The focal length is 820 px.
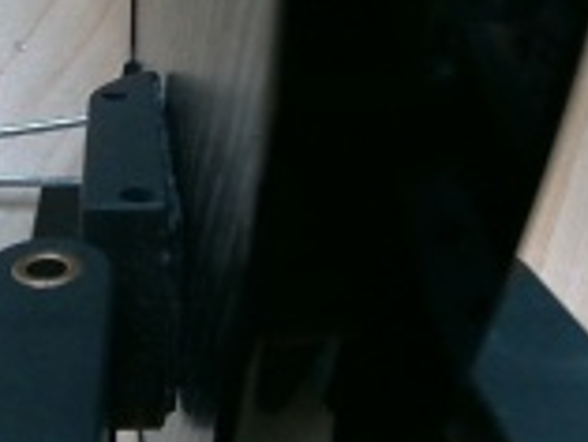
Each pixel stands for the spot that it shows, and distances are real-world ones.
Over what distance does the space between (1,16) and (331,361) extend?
7.50 inches

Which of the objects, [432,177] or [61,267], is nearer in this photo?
[432,177]

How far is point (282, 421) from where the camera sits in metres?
0.068

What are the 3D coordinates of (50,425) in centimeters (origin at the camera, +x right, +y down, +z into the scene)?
(-1.8, 1.5, 5.7)

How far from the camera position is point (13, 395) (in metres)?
0.060

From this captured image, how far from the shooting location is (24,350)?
64mm

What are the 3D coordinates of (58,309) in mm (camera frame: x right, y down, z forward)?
(-21, 8, 70)

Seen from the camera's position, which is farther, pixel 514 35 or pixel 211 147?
pixel 211 147

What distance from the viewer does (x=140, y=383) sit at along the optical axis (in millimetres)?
87

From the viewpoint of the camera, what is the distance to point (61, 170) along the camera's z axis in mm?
198

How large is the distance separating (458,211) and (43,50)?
18.7 centimetres

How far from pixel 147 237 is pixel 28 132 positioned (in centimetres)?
13.0

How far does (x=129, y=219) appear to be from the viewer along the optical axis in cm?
8.3

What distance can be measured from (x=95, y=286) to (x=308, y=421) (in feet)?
0.073

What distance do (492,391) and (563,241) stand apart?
7.45 inches

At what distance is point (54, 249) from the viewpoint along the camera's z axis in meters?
0.077

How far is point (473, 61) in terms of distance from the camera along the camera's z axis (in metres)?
0.049

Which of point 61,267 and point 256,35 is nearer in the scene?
point 256,35

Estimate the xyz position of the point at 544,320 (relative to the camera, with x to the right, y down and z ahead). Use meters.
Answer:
(0.021, 0.009, 0.077)

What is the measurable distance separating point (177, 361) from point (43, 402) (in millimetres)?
29

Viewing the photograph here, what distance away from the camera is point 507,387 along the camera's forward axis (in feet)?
0.222
